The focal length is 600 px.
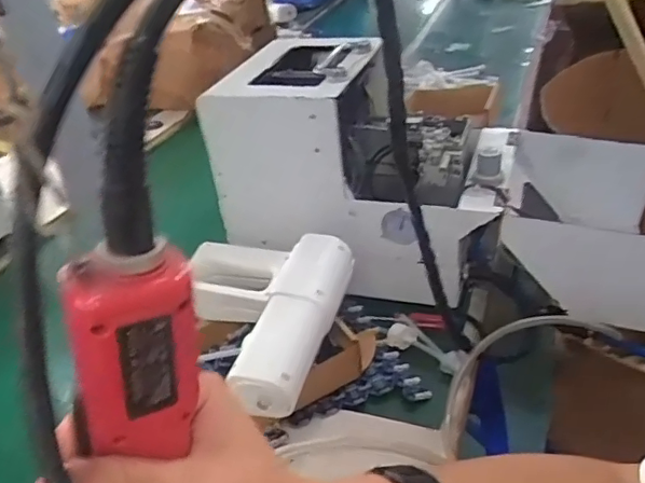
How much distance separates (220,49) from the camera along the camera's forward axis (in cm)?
138.9

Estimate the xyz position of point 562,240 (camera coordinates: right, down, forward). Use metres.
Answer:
(0.261, -0.001, 0.656)

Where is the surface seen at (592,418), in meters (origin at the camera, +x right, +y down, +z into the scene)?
(0.342, 0.225, 0.764)

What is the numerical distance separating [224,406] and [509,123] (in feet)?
3.992

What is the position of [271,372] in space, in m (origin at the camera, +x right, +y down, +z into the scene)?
(-0.045, 0.116, 0.535)

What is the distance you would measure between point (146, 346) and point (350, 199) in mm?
525

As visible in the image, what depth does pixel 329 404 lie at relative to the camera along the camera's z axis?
636 millimetres

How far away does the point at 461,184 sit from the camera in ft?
2.308

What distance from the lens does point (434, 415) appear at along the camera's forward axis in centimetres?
62.2

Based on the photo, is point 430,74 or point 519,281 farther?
point 430,74

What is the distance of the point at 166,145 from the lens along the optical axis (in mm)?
1448

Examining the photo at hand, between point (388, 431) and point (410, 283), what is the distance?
217 millimetres

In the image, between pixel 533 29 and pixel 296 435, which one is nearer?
pixel 296 435

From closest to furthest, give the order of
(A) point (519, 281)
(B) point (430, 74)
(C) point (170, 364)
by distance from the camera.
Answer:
(C) point (170, 364) → (A) point (519, 281) → (B) point (430, 74)

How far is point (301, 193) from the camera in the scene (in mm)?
735

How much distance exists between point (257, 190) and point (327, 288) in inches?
7.48

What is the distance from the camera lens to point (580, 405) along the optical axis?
772 millimetres

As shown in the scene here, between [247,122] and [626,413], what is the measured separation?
0.588 metres

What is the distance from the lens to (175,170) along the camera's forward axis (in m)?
1.415

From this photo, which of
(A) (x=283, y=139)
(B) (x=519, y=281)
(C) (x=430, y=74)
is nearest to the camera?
(A) (x=283, y=139)

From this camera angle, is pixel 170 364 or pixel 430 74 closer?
pixel 170 364

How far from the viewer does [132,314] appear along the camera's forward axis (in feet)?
0.607
